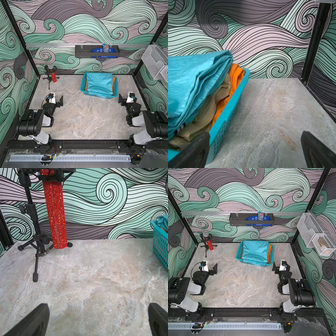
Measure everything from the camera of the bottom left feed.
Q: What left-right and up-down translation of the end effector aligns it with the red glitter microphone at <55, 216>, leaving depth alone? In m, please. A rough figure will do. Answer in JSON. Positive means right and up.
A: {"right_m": -0.11, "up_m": 0.04}
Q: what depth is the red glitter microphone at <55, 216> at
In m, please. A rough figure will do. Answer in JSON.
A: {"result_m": 0.26}
